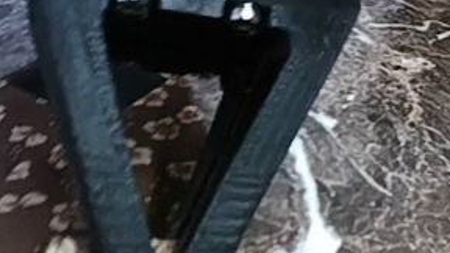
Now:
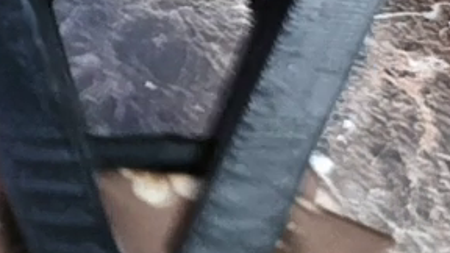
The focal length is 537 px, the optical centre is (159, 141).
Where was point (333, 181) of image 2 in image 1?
[338, 135]
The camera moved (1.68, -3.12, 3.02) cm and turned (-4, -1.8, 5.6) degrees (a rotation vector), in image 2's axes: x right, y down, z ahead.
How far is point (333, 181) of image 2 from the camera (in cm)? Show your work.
In image 1: (338, 135)
Lens distortion: too large to triangulate
Depth by eye ≈ 14.0 cm
